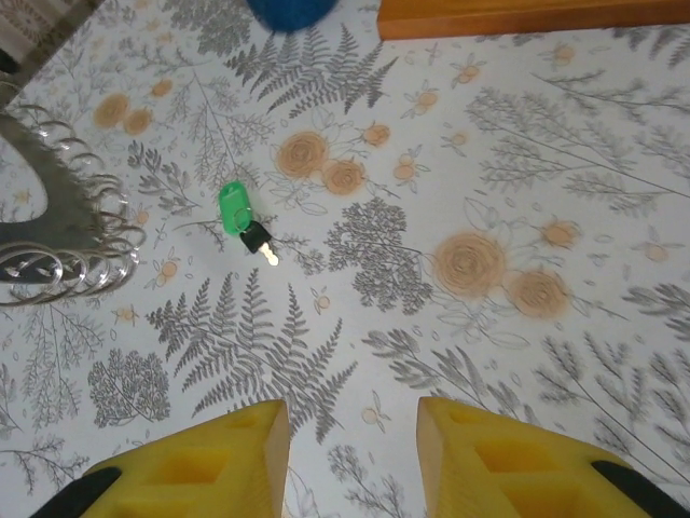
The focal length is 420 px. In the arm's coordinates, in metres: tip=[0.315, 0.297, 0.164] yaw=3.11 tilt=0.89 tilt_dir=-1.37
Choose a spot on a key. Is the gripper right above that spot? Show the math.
Key: pixel (254, 237)
Where the gripper would land: (426, 433)
Offset right in the image ≈ -0.106 m
Offset up in the image ≈ 0.129 m
Image right, in the arm's axes = (cos(yaw), sin(yaw)) = (cos(3.11), sin(3.11)) = (-1.000, 0.032)
Image up, in the arm's axes = (-sin(yaw), cos(yaw)) = (-0.032, -1.000)
Move = offset right × image right + offset up × image up = -0.106 × (-1.000, 0.032) + 0.129 × (-0.032, -1.000) = (0.102, -0.132) m
New position = tip + move = (0.315, 0.297) + (0.102, -0.132) = (0.417, 0.165) m
Length of the move = √(0.102² + (-0.132)²) = 0.167 m
Lined up (within 0.02 m)? 0.167 ≥ 0.02, so no
